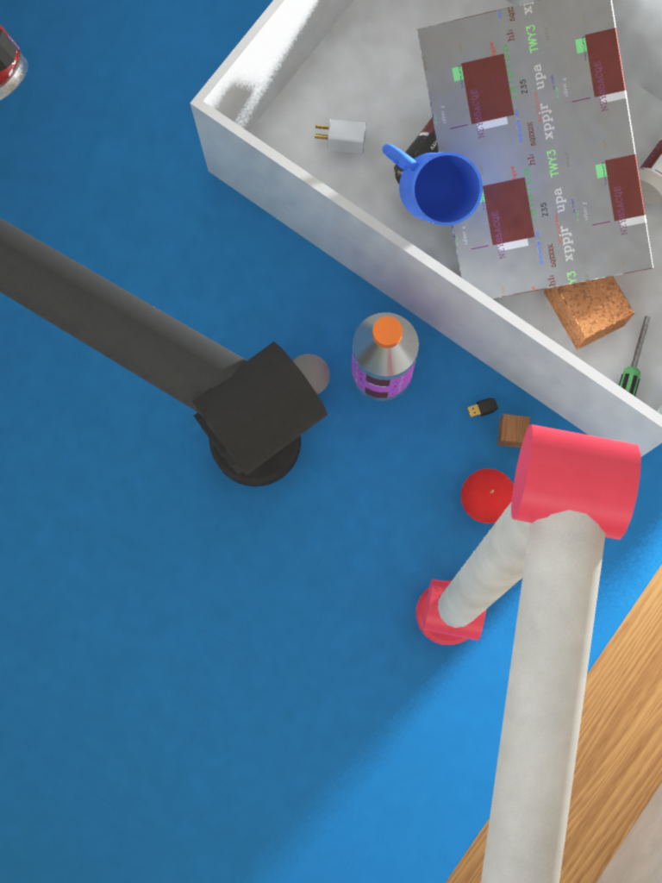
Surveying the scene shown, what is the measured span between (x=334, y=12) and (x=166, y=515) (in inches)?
24.82

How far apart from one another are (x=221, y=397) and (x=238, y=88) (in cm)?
48.8

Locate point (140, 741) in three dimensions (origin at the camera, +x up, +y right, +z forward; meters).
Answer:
(-0.324, -0.207, 1.248)

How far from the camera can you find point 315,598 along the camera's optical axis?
1.27 metres

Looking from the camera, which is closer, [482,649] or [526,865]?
[526,865]

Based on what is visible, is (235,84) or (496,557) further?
(235,84)

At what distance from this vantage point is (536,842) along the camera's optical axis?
58.4 centimetres

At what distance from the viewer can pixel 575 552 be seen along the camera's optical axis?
23.39 inches

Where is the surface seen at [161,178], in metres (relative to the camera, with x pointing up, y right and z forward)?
(0.312, -0.201, 1.370)

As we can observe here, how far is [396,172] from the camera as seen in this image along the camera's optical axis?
4.316ft

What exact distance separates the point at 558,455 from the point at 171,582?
76.1 centimetres

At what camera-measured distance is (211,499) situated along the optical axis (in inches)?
51.05

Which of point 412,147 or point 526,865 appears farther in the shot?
point 412,147

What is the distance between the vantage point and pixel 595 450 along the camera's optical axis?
0.60 metres

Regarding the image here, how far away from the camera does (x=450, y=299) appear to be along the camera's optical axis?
121.2 centimetres

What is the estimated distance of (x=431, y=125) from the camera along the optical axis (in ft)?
4.29

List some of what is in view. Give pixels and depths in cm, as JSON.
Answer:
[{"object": "box", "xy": [590, 309], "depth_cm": 127.9}, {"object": "charger", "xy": [344, 135], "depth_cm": 133.8}]

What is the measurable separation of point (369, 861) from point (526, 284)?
63.6 cm
